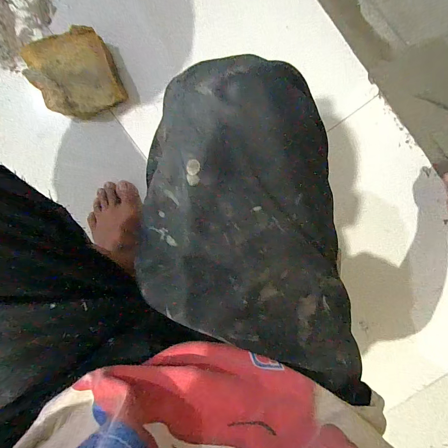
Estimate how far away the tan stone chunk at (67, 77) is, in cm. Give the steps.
Edge pixels: (56, 34), (88, 119)
Actual span: about 17.2 cm
Apparent span = sqrt((88 - 56)^2 + (119 - 34)^2) = 91 px
Focal length: about 300 px
Distance = focal length * actual span / apparent span = 300 * 17.2 / 91 = 56.7 cm
